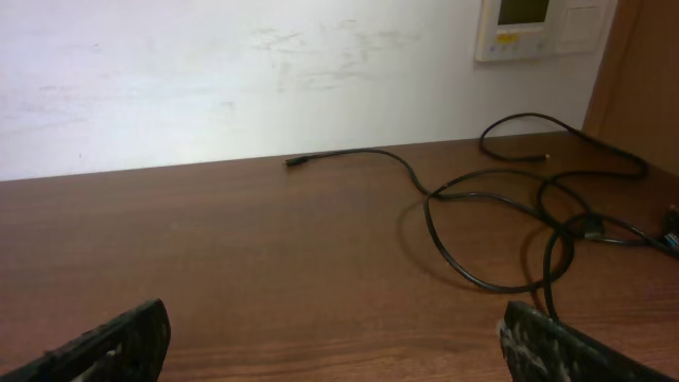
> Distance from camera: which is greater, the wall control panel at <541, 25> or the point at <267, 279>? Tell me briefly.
It's the wall control panel at <541, 25>.
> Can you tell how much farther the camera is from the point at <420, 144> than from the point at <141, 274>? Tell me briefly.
Roughly 26.9 centimeters.
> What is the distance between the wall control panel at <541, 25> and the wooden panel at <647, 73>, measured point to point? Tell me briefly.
Best guess: 17.7 centimeters.
